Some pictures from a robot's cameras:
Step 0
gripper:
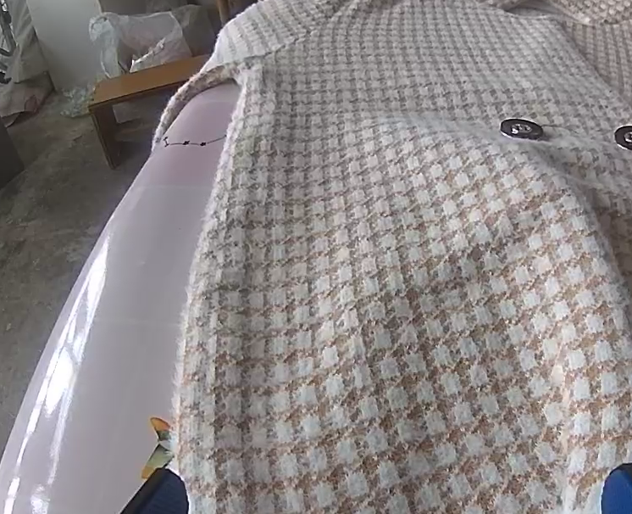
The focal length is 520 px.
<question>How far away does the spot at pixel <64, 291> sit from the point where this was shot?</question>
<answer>94.2 cm</answer>
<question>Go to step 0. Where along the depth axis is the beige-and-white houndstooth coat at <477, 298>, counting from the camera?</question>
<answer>20.5 cm</answer>
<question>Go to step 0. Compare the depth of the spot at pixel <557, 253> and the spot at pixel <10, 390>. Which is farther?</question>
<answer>the spot at pixel <10, 390></answer>
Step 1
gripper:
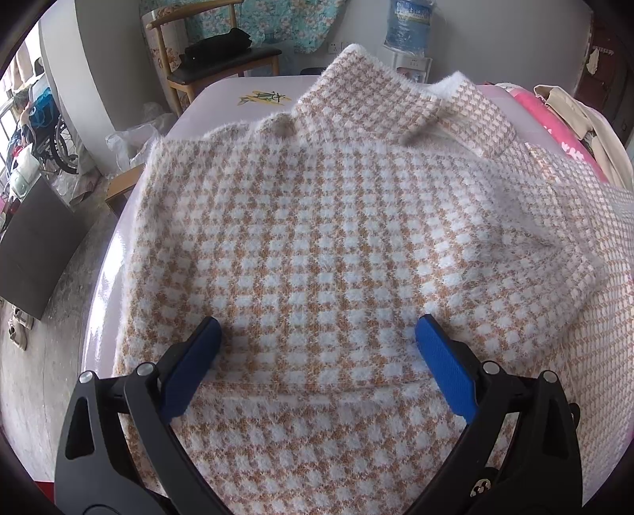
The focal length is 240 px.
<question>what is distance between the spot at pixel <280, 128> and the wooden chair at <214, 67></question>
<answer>81.1 cm</answer>
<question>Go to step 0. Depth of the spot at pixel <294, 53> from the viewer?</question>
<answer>38.4 cm</answer>
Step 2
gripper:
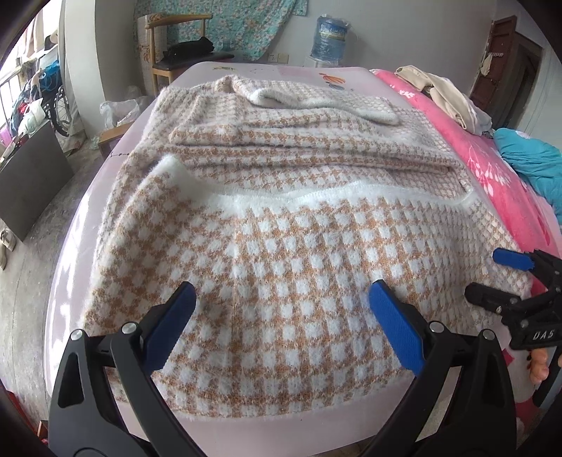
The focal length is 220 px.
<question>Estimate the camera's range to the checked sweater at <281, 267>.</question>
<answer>12.3 cm</answer>
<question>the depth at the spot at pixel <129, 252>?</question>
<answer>11.0 cm</answer>
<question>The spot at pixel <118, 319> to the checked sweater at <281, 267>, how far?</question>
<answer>10.6 cm</answer>
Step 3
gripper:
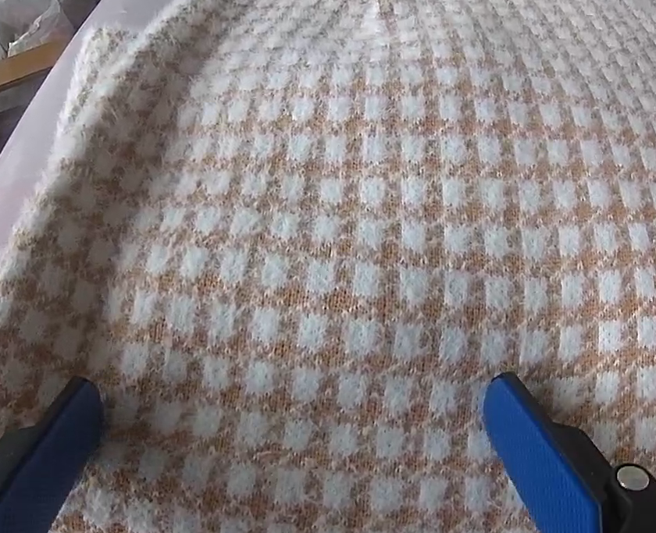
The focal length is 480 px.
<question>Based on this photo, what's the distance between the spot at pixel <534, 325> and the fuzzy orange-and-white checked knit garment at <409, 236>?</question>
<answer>4.2 cm</answer>
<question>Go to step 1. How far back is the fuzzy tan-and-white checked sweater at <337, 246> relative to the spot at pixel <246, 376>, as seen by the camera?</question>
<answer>3.1 cm</answer>
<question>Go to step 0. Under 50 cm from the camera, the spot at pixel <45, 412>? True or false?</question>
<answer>true</answer>
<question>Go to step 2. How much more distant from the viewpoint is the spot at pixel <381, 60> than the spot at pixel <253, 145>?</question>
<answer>122.1 cm</answer>
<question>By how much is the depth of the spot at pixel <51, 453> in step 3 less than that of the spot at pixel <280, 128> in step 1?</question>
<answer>10.5 cm</answer>
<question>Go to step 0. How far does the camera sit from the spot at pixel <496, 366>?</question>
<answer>18.5 cm</answer>
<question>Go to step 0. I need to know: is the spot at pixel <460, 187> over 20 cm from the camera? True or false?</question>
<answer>true</answer>
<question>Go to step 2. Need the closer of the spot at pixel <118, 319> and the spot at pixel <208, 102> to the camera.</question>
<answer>the spot at pixel <118, 319></answer>
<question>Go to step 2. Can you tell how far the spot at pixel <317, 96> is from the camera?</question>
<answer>25.3 cm</answer>
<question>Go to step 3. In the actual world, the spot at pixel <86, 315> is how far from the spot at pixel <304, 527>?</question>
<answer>8.2 cm</answer>
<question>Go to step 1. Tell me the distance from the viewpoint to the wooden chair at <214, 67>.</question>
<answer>63.3 cm</answer>
